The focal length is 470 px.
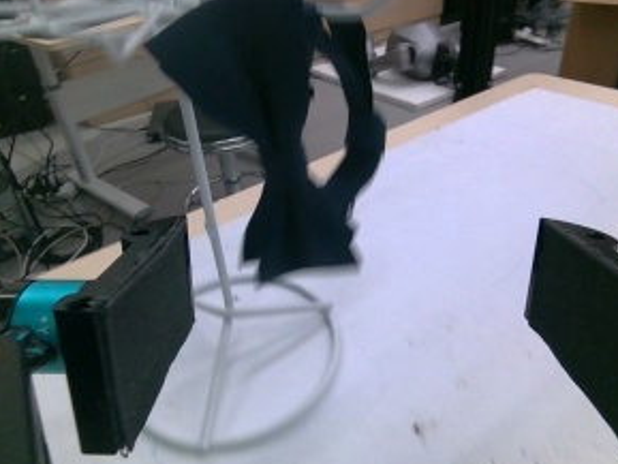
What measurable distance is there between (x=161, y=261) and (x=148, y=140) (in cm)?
223.8

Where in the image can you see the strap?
(304, 127)

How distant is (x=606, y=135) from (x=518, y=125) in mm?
90

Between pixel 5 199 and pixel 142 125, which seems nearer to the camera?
pixel 5 199

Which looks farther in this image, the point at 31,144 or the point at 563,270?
the point at 31,144

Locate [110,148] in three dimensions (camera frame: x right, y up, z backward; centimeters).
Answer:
(-91.5, 38.5, -213.5)

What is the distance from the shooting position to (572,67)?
210.5 centimetres

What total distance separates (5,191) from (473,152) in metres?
1.430

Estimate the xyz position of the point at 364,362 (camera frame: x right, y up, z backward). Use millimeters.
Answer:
(34, -79, -285)

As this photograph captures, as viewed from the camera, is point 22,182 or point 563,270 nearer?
point 563,270

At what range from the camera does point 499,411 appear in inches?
9.85

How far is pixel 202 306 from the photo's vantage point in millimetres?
332

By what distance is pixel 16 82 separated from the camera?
2237 millimetres

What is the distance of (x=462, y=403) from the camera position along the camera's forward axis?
0.840 ft

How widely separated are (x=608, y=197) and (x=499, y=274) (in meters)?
0.154

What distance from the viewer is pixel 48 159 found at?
203.6 cm

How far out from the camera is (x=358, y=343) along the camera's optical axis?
0.972 feet

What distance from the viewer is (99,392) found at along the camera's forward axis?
0.069m
